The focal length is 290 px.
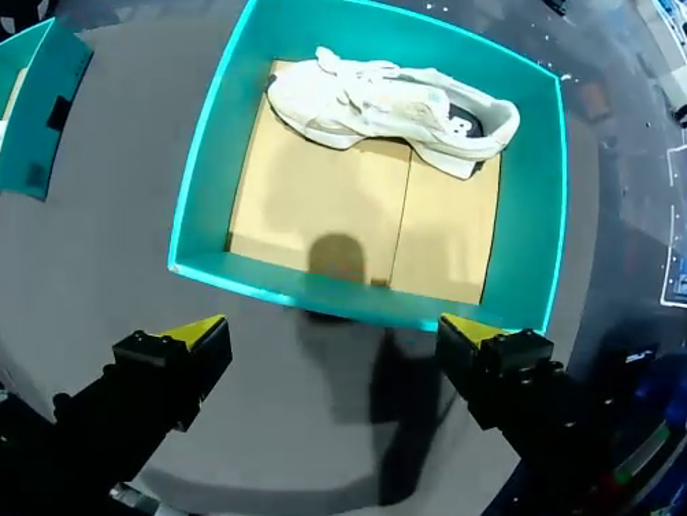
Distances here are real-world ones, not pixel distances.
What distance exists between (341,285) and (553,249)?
0.237m

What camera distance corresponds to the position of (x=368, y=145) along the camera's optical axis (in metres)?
0.350

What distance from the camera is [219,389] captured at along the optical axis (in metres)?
0.364

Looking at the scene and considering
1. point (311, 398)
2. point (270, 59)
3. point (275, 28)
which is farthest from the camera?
point (311, 398)

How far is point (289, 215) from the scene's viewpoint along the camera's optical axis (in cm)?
34.7

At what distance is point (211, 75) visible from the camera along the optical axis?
0.327 metres

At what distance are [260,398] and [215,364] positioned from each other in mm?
321

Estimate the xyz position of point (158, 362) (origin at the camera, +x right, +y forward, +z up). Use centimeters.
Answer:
(-5.1, 6.6, -3.1)

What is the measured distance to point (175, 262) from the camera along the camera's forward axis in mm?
211

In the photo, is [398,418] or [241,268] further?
[398,418]

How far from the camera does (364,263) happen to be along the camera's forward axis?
14.14 inches

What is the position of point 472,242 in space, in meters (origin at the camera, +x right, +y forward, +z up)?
(0.178, 0.372, 0.016)

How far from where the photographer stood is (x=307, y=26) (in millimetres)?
253

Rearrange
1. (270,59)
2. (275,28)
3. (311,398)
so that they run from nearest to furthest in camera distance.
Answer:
(275,28)
(270,59)
(311,398)

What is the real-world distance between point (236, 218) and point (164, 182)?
123 mm

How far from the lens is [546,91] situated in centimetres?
25.1

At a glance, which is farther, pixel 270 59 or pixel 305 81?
pixel 270 59

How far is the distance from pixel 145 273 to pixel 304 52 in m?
0.375

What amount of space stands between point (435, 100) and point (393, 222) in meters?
0.157

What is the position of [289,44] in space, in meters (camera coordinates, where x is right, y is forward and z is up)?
(-0.068, 0.290, 0.268)

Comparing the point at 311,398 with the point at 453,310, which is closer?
the point at 453,310

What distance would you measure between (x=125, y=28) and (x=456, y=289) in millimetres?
736

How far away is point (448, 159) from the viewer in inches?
12.93
